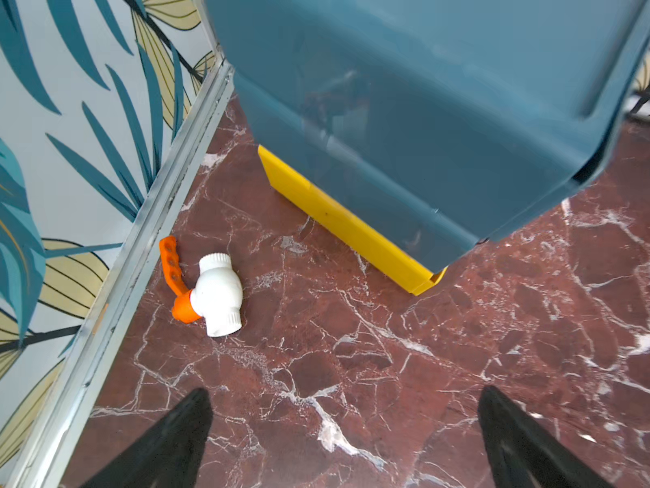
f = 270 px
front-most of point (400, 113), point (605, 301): Point (400, 113)
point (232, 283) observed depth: 27 centimetres
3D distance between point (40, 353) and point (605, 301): 61 centimetres
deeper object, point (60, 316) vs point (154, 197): Point (154, 197)
